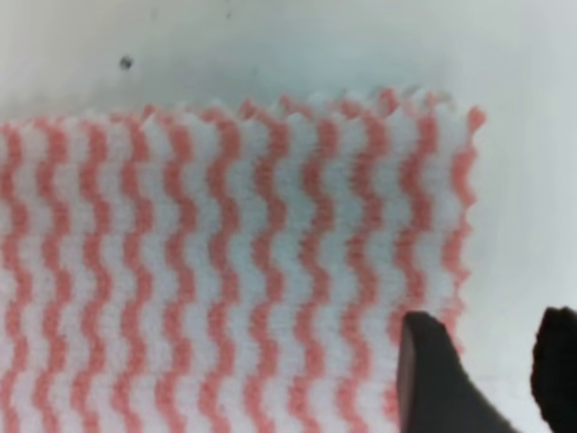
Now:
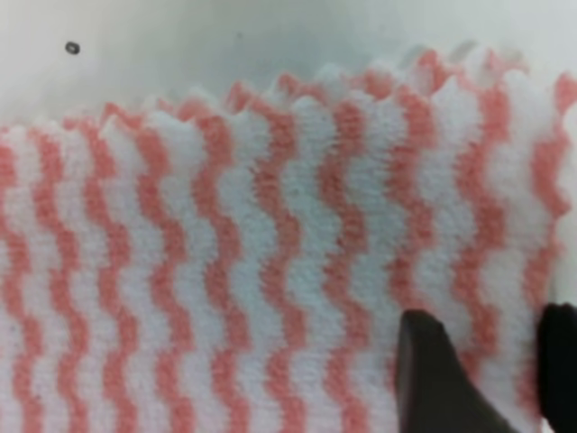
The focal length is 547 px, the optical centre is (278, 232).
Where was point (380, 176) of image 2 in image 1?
[346, 174]
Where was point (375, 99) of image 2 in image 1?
[347, 118]
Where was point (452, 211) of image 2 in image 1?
[397, 203]
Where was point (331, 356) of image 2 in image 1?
[300, 309]
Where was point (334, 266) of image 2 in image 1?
[308, 240]
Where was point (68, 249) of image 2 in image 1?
[103, 216]
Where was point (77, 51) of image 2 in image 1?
[129, 65]
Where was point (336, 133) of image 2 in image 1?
[318, 140]
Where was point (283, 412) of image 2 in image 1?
[261, 351]
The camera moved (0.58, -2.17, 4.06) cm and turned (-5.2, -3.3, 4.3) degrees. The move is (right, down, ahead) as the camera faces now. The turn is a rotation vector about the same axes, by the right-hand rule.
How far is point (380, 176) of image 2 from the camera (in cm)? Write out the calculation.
In image 1: (346, 174)
Lens distortion: small
Corrected for the turn = (346, 174) rotated by (5.2, 3.3, -4.3) degrees = (373, 116)
Disparity in y = 116 - 176 = -60 px
Pixels from centre = 116 - 232 = -116 px
Depth = (focal length * move down - pixels from centre * move ahead) / disparity = (547 * (-2.17) - (-116) * 4.06) / (-60) = (-1186.99 - (-470.96)) / (-60) = -716.03 / (-60) = 11.9 cm
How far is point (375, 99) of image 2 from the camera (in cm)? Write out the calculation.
In image 1: (347, 118)
Lens distortion: small
Corrected for the turn = (347, 118) rotated by (5.2, 3.3, -4.3) degrees = (370, 58)
Disparity in y = 58 - 99 = -41 px
Pixels from centre = 58 - 232 = -174 px
Depth = (focal length * move down - pixels from centre * move ahead) / disparity = (547 * (-2.17) - (-174) * 4.06) / (-41) = (-1186.99 - (-706.44)) / (-41) = -480.55 / (-41) = 11.7 cm
